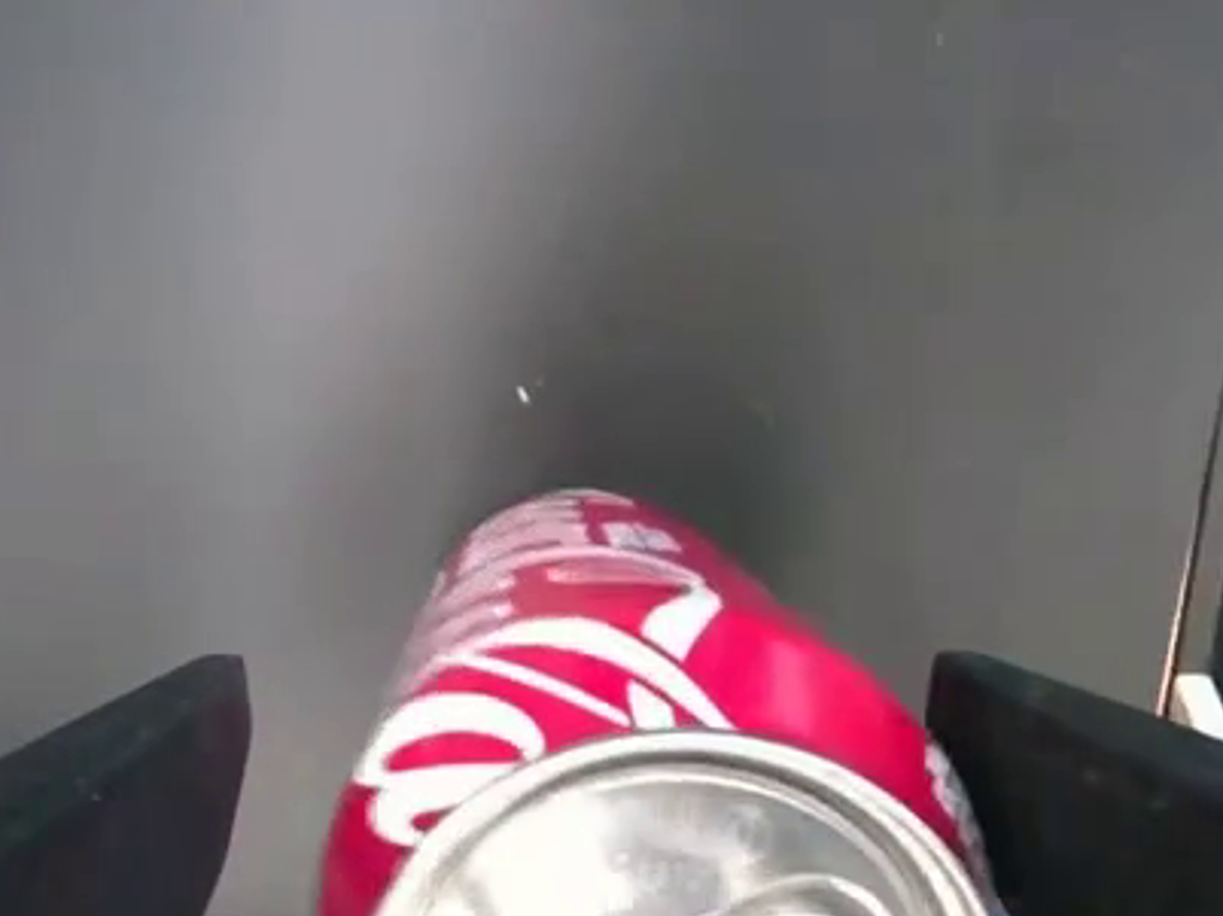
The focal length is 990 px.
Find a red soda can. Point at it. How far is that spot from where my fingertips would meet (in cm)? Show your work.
Where the fingertips would meet: at (586, 704), depth ~ 11.0 cm
Red soda can: at (679, 890), depth ~ 7.8 cm
Forward = object depth - fingertip depth = 7.8 - 11.0 = -3.2 cm
Right of the fingertips ~ 0.4 cm
Down from the fingertips ~ 0.9 cm
Total distance = sqrt(forward**2 + right**2 + down**2) = sqrt((-3.2)**2 + 0.4**2 + 0.9**2) = 3.3 cm
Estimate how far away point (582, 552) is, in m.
0.13
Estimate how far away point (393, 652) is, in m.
0.20
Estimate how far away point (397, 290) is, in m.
0.19
